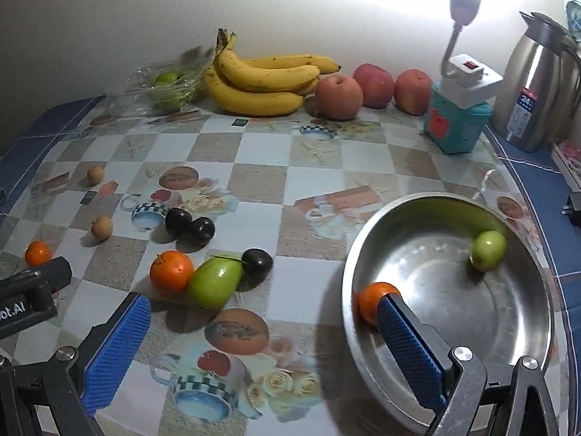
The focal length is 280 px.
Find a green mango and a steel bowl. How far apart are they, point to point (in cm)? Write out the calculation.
Green mango: pixel (213, 282), depth ~ 20.9 cm
Steel bowl: pixel (415, 245), depth ~ 24.9 cm
Gap in the image plane ~ 19.3 cm
Depth gap = 24.9 - 20.9 = 4.0 cm
Total distance = sqrt(gap in the image plane**2 + depth gap**2) = sqrt(19.3**2 + 4.0**2) = 19.7 cm
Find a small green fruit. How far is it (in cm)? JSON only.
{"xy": [490, 245], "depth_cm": 20.1}
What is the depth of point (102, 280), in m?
0.250
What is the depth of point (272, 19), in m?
0.409
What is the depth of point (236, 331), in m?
0.214
